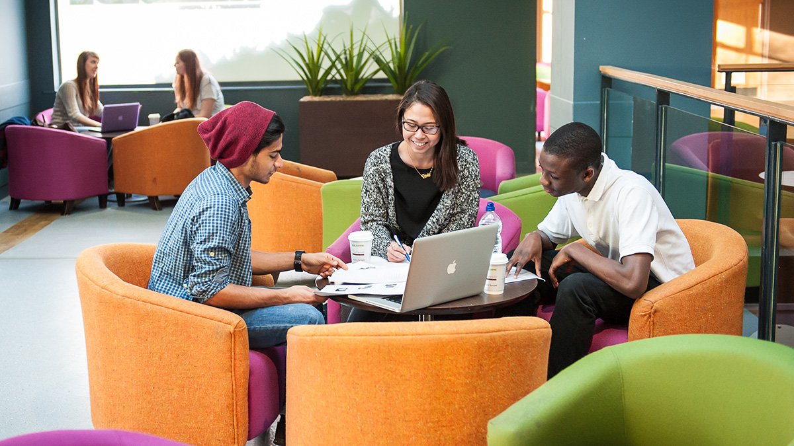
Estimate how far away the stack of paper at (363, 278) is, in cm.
289.1
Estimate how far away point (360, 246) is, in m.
3.061
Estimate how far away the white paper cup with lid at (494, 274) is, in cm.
279.1
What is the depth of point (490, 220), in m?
3.517
